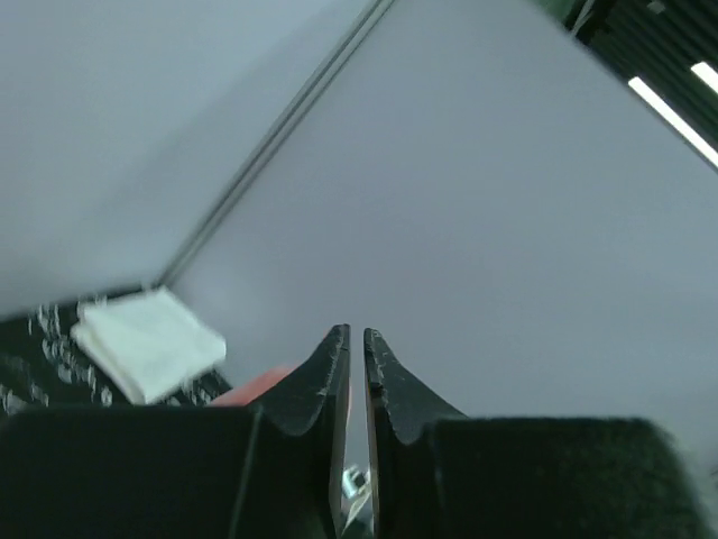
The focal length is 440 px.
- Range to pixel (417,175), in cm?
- 83.5 cm.
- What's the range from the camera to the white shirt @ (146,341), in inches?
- 33.6 in.
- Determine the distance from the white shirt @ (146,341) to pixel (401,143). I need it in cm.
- 62.8 cm.
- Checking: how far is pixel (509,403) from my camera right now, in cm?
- 86.1 cm.
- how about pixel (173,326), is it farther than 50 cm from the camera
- Yes.
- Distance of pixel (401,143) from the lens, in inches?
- 32.8 in.
